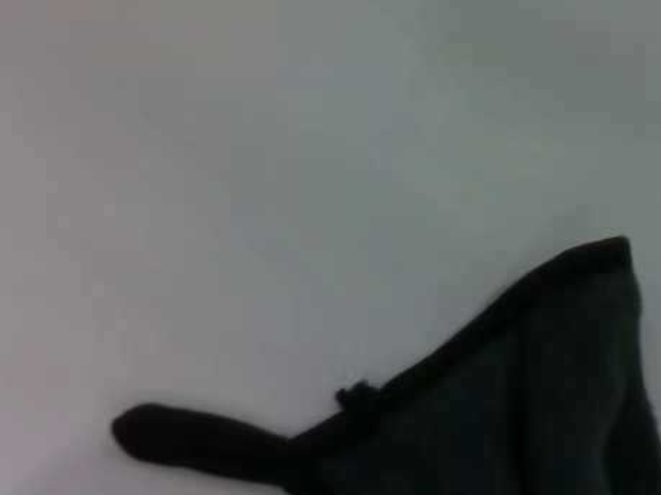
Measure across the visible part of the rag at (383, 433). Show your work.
Physical span ≈ 12.3 cm
Edge pixels: (194, 470), (645, 382)
Span in pixels = √((645 - 194)² + (470 - 382)²) = 460 px
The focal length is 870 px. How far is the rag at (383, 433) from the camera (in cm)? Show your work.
Distance from the camera = focal length × physical span / span in pixels = 870 × 12.3 / 460 = 23.3 cm
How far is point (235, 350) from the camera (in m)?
0.245
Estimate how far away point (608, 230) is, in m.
0.272
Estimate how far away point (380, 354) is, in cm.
24.8
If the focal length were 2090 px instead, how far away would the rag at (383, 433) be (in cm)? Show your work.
Distance from the camera = focal length × physical span / span in pixels = 2090 × 12.3 / 460 = 55.9 cm
